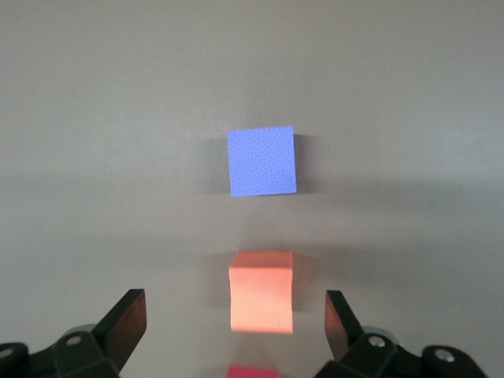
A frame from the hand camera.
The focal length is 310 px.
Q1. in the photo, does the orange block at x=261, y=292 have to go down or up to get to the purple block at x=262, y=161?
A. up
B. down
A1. A.

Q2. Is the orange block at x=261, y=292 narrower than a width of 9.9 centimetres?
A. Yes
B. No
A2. A.

